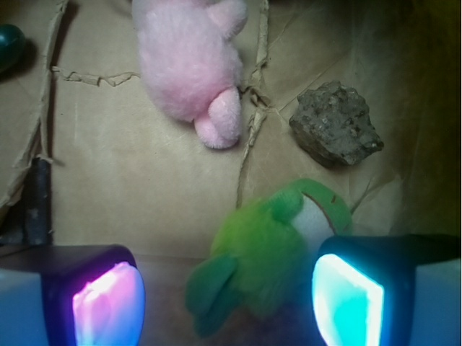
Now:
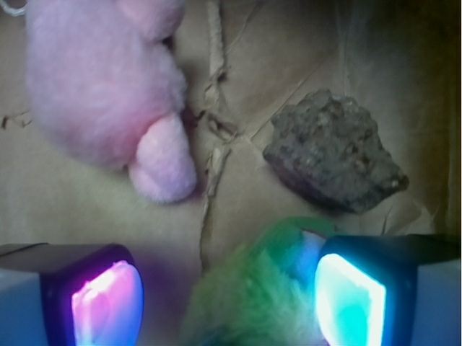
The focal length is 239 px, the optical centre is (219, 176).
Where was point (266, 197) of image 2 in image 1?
[286, 153]
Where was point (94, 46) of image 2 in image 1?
[196, 40]
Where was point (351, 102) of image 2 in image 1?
[353, 92]
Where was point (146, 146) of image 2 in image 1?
[217, 105]
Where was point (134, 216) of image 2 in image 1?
[192, 158]
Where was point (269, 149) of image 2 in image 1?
[294, 117]
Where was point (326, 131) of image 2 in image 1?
[334, 108]
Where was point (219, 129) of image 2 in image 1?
[258, 101]
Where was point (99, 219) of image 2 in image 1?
[166, 158]
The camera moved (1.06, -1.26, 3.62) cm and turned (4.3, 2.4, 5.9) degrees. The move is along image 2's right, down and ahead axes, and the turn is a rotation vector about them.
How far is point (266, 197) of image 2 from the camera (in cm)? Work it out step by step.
In image 1: (286, 153)
Lens distortion: small
Corrected for the turn = (286, 153) rotated by (-4.3, -2.4, -5.9) degrees = (273, 165)
Disparity in y = 165 - 197 = -32 px
Pixels from centre = 165 - 176 = -11 px
Depth = (focal length × move down - pixels from centre × move ahead) / disparity = (239 × (-1.26) - (-11) × 3.62) / (-32) = (-301.14 - (-39.82)) / (-32) = -261.32 / (-32) = 8.2 cm
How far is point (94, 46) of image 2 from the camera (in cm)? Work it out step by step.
In image 1: (196, 40)
Lens distortion: too large to triangulate
Depth by eye ≈ 4.9 cm
